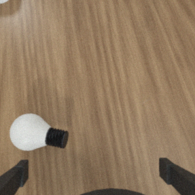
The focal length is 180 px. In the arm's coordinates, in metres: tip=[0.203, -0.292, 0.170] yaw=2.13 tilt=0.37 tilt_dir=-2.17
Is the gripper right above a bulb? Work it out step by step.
Bulb: at (36, 133)
Spot straight below the gripper: (101, 163)
Offset right in the image ≈ -0.085 m
Offset up in the image ≈ 0.040 m
Image right, in the arm's axes = (cos(yaw), sin(yaw)) = (cos(2.13), sin(2.13)) = (-0.531, 0.848)
Image up, in the arm's axes = (-sin(yaw), cos(yaw)) = (-0.848, -0.531)
Move = offset right × image right + offset up × image up = -0.085 × (-0.531, 0.848) + 0.040 × (-0.848, -0.531) = (0.011, -0.093) m
Goal = tip + move = (0.203, -0.292) + (0.011, -0.093) = (0.214, -0.385) m
Distance to move = √(0.011² + (-0.093)²) = 0.094 m
Lined up (within 0.02 m)? 0.094 ≥ 0.02, so no
